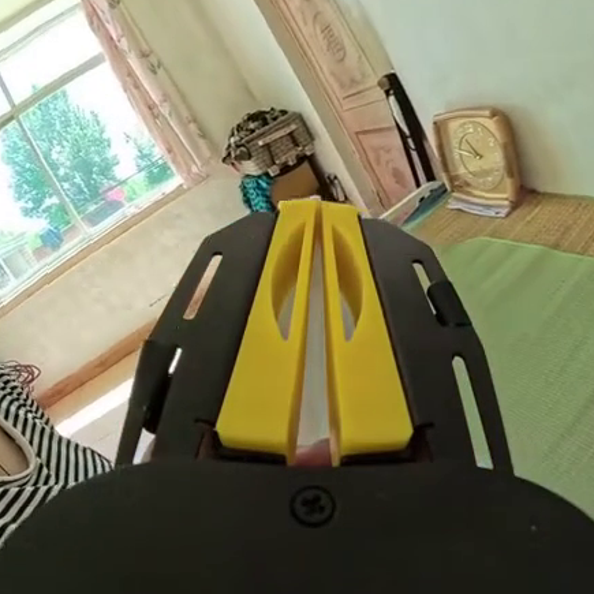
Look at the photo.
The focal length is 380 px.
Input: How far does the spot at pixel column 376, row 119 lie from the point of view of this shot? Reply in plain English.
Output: The z-distance from the camera to the spot at pixel column 376, row 119 is 198.9 cm.
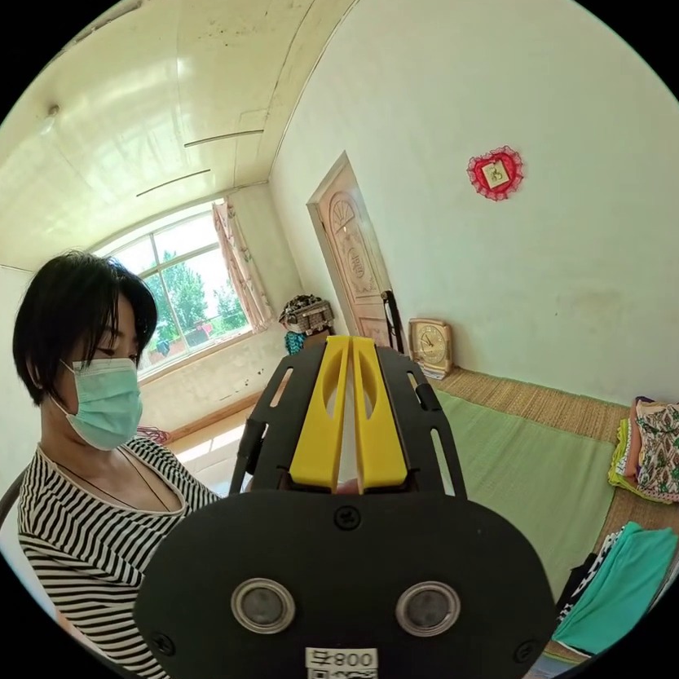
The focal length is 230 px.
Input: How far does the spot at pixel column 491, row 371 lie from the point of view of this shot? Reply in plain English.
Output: The z-distance from the camera to the spot at pixel column 491, row 371 is 122.7 cm.
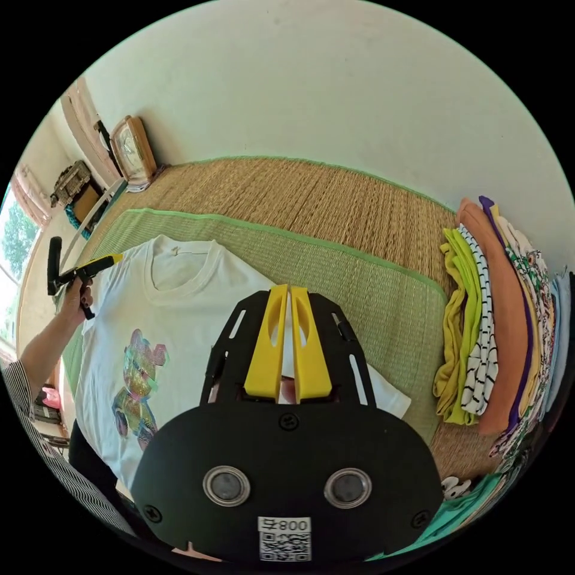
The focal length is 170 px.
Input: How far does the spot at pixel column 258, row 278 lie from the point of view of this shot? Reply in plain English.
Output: The z-distance from the camera to the spot at pixel column 258, row 278 is 26.0 cm.
